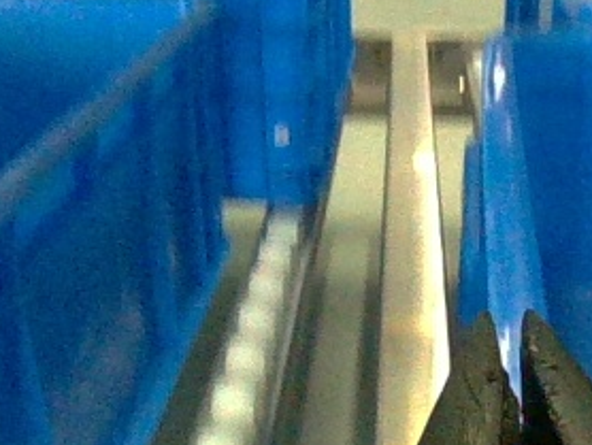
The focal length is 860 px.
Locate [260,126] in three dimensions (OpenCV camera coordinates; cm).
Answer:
(-2.2, -6.5, 58.4)

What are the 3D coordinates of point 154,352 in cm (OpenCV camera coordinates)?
(-6.6, 6.2, 43.3)

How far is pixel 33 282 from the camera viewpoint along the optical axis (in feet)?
0.980

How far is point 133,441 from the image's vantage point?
39.5 centimetres

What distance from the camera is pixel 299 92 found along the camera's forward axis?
1.875ft

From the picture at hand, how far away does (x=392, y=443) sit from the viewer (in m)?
0.428

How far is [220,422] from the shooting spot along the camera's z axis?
17.37 inches

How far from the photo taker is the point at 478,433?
3.13 inches

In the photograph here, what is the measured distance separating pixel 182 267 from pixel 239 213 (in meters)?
0.184

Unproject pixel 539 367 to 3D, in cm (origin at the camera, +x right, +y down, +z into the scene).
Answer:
(2.5, 1.5, 8.7)

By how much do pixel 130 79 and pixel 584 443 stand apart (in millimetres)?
326

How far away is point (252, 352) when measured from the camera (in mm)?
486

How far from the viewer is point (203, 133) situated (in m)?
0.506

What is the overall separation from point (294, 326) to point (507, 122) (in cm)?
22.2

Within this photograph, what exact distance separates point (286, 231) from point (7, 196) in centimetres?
33.0

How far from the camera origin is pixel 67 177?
0.319 m

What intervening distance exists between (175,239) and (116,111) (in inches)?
4.43
